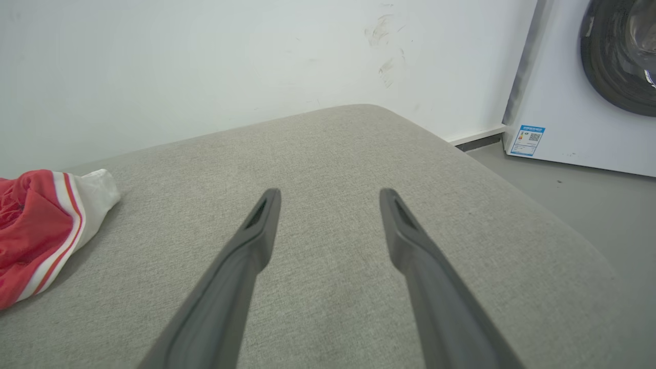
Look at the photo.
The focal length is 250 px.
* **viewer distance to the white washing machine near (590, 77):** 63.8 centimetres
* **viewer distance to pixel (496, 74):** 81.1 centimetres
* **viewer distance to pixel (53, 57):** 45.9 centimetres
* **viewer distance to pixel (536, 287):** 19.3 centimetres
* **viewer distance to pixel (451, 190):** 27.9 centimetres
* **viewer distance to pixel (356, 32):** 61.1 centimetres
